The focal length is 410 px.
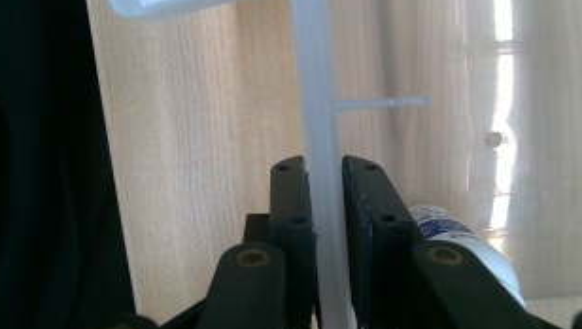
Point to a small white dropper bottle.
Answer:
(456, 225)

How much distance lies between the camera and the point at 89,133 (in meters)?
0.191

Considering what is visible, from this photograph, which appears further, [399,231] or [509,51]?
[509,51]

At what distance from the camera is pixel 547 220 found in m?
0.172

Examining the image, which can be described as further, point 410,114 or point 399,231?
point 410,114

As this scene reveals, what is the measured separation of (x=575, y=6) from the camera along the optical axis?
15.8cm

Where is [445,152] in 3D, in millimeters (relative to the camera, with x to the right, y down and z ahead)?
(63, -5, 168)

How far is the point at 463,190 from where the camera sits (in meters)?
0.170

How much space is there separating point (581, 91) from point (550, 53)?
0.065 feet

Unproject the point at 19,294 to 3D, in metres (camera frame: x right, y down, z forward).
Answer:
(-0.136, 0.065, 0.204)

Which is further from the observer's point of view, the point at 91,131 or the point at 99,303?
the point at 99,303

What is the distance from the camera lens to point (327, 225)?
6.4 cm

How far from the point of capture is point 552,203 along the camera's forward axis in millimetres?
171

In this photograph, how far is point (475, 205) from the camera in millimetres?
171

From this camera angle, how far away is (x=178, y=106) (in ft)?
0.549

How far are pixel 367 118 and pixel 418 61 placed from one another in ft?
0.098

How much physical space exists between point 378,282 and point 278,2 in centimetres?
12.6

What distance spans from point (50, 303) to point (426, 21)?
9.19 inches
